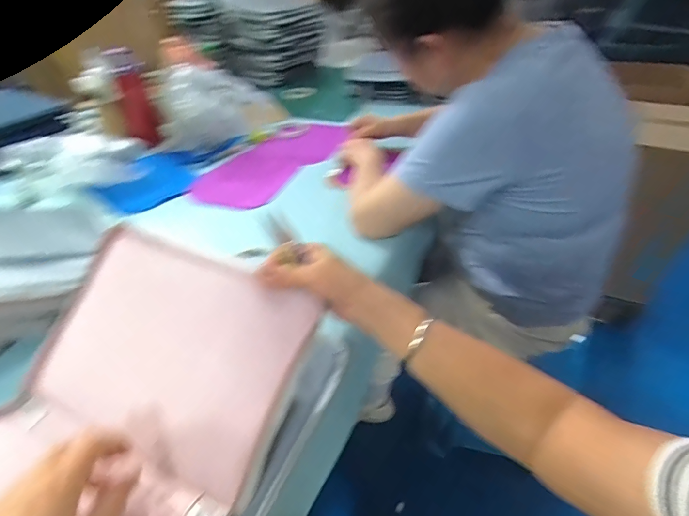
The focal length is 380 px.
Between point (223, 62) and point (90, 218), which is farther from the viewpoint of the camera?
point (223, 62)

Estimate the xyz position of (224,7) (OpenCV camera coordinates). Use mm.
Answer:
(-402, -836, 1283)

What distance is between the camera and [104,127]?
39.64 inches

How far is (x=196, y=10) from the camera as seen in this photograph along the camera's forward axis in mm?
1316

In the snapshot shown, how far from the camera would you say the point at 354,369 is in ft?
1.999

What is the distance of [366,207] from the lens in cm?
63.8

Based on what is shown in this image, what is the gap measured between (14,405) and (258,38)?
1.275m

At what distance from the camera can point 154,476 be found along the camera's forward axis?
346 mm

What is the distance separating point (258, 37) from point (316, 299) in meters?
1.233

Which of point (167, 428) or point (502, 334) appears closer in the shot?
point (167, 428)

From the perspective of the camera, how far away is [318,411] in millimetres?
419

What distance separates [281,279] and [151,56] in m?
1.879

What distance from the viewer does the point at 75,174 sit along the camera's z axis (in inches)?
30.78

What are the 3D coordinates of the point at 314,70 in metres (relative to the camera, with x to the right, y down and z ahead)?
(-0.111, -0.685, 1.407)

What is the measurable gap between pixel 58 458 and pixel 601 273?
2.430 feet

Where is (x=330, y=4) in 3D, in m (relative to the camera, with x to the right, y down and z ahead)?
(-0.064, -1.178, 1.787)

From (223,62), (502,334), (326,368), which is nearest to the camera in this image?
(326,368)

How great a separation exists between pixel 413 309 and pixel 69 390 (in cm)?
37.3

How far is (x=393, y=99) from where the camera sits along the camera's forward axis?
3.890 ft

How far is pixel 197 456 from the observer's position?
347 millimetres

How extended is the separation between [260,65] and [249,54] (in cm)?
4.9

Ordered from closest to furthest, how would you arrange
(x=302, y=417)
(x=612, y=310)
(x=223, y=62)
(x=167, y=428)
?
(x=167, y=428) → (x=302, y=417) → (x=612, y=310) → (x=223, y=62)

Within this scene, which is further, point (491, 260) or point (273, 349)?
point (491, 260)
